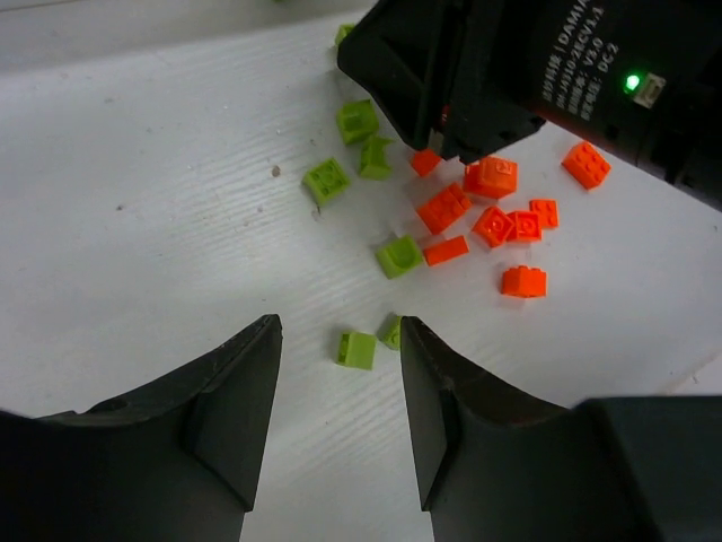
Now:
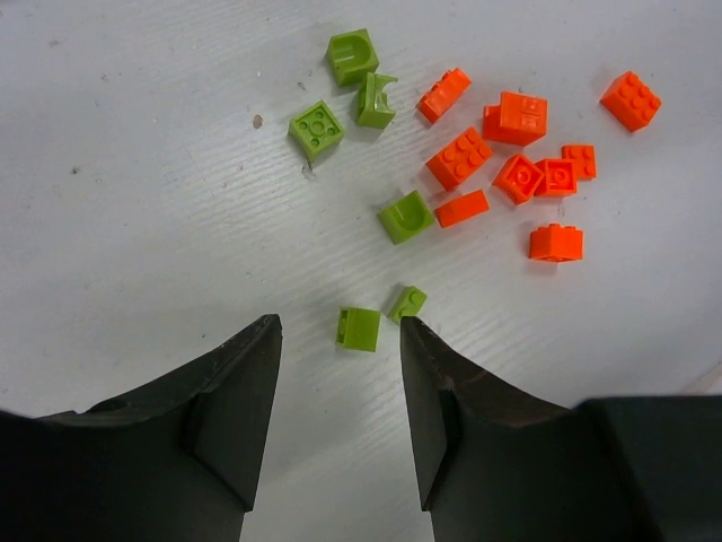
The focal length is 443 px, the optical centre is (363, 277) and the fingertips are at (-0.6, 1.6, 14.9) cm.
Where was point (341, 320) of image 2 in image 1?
[342, 342]
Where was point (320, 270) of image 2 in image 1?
[325, 299]
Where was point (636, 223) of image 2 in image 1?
[592, 266]
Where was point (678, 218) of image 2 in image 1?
[626, 264]
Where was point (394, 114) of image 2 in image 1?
[391, 170]
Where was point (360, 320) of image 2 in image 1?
[358, 342]
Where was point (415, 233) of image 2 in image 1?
[406, 270]
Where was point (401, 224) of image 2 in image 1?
[394, 261]
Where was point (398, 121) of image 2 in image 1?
[394, 176]
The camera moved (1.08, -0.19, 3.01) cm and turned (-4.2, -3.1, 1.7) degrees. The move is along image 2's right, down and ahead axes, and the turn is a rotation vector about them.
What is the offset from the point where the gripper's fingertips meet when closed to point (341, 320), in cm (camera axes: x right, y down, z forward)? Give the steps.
Match in image 1: (342, 342)
Lens distortion: small
With the camera's turn undone = (342, 342) rotated by (4.2, 3.1, -1.7) degrees = (368, 309)
Shift in x = 368 - 341 = 27 px
Pixels from centre = 368 - 363 = 5 px
Depth = (focal length · move right - pixels from centre · move ahead) / shift = (443 · 1.08 - 5 · 3.01) / 27 = (478.44 - 15.05) / 27 = 463.39 / 27 = 17.2 cm
Right of the camera = (x - centre x) · depth / focal length = (341 - 363) · 17.2 / 443 = -0.9 cm
Down from the camera = (y - centre y) · depth / focal length = (320 - 277) · 17.2 / 443 = 1.7 cm
Offset = (right, down, depth) - fingertips = (-0.9, 1.7, 17.2) - (-0.6, 1.6, 14.9) = (-0.3, 0.1, 2.3) cm
Is that point where the fingertips would close? maybe
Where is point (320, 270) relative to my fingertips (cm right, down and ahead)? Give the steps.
Match in image 1: (325, 299)
Lens distortion: small
With the camera's turn undone = (325, 299) rotated by (4.2, 3.1, -1.7) degrees = (349, 267)
Shift in x = 349 - 320 = 29 px
Pixels from centre = 349 - 363 = -14 px
Depth = (focal length · move right - pixels from centre · move ahead) / shift = (443 · 1.08 - (-14) · 3.01) / 29 = (478.44 - (-42.14)) / 29 = 520.58 / 29 = 18.0 cm
Right of the camera = (x - centre x) · depth / focal length = (320 - 363) · 18.0 / 443 = -1.7 cm
Down from the camera = (y - centre y) · depth / focal length = (270 - 277) · 18.0 / 443 = -0.3 cm
Offset = (right, down, depth) - fingertips = (-1.7, -0.3, 18.0) - (-0.6, 1.6, 14.9) = (-1.1, -1.9, 3.1) cm
Is that point where the fingertips would close? no
